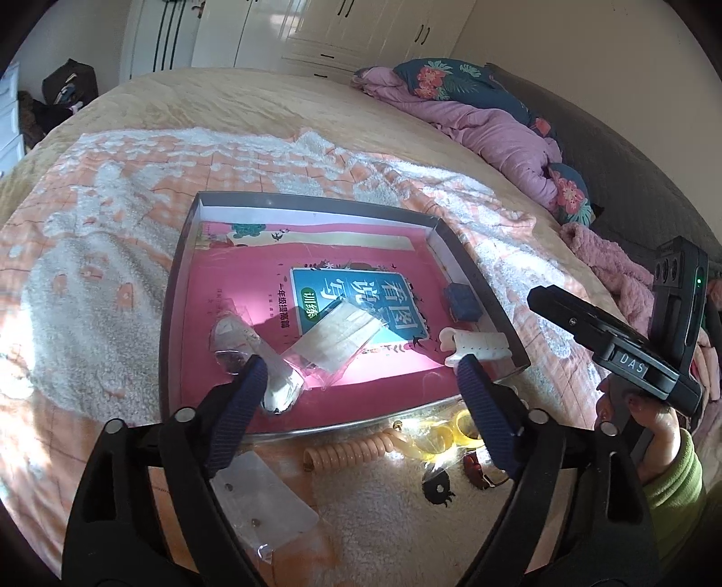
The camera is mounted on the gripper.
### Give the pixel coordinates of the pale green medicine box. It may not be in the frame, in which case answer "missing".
missing

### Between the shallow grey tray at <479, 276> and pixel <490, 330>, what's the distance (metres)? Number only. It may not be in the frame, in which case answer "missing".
0.066

